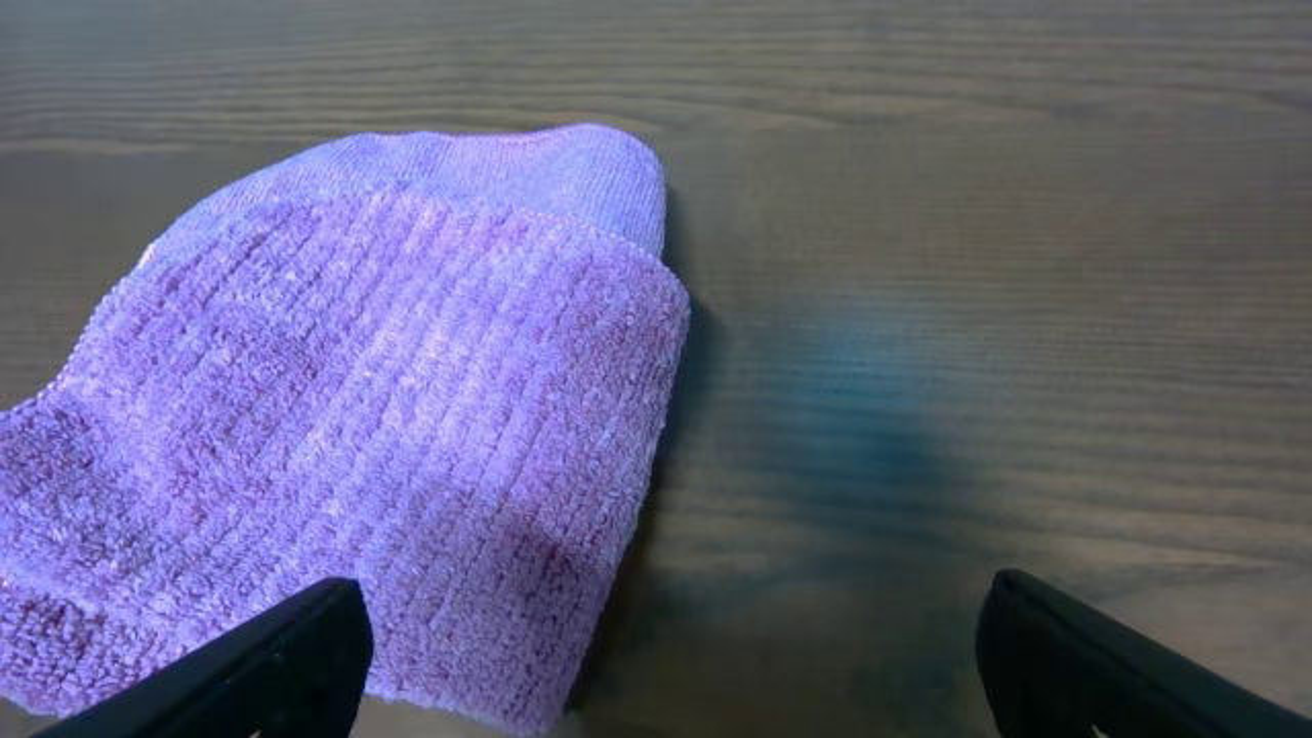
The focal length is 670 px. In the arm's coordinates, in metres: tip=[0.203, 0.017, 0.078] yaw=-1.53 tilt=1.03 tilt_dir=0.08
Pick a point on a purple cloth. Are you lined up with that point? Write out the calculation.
Purple cloth: pixel (357, 396)
Spot straight below the gripper: (683, 688)
Error right in the picture ≈ -0.076 m
Error up in the picture ≈ 0.058 m
Picture right, in the arm's axes = (cos(yaw), sin(yaw)) = (cos(-1.53), sin(-1.53)) = (0.041, -0.999)
Picture up, in the arm's axes = (-sin(yaw), cos(yaw)) = (0.999, 0.041)
Move = error right × picture right + error up × picture up = -0.076 × (0.041, -0.999) + 0.058 × (0.999, 0.041) = (0.055, 0.078) m
New position = tip + move = (0.203, 0.017) + (0.055, 0.078) = (0.258, 0.095) m
Distance to move = √(0.055² + 0.078²) = 0.095 m
Lined up (within 0.02 m)? 0.095 ≥ 0.02, so no
